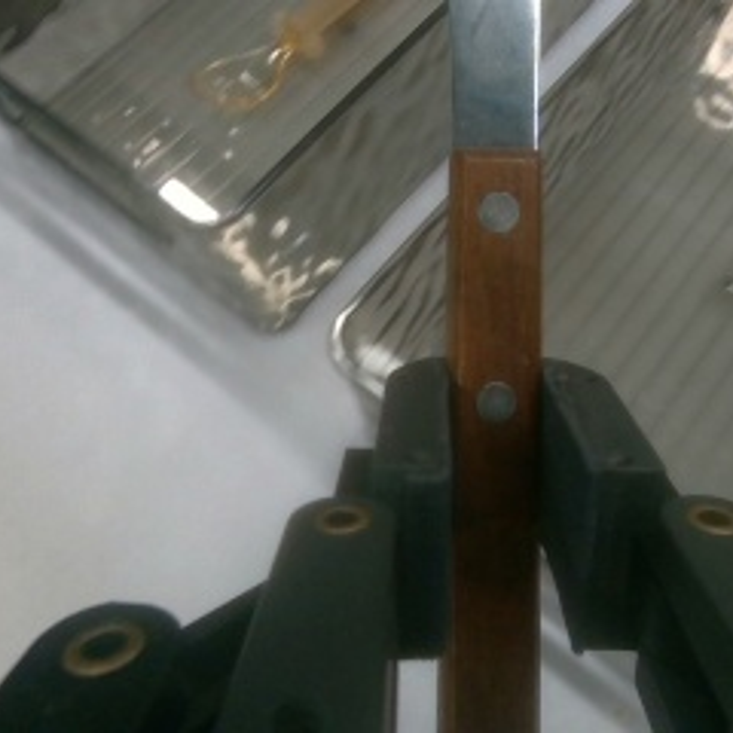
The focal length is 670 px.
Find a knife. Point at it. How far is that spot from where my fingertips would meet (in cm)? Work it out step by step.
Where the fingertips would meet: at (485, 405), depth ≈ 11.2 cm
Knife: at (493, 288), depth ≈ 8.4 cm
Forward = object depth − fingertip depth = 8.4 − 11.2 = -2.8 cm
Right of the fingertips ≈ -0.1 cm
Down from the fingertips ≈ -1.6 cm
Straight-line distance = √(forward² + right² + down²) = √((-2.8)² + (-0.1)² + (-1.6)²) = 3.2 cm
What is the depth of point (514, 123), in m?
0.086
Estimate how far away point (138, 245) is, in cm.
25.4
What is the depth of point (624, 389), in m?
0.236
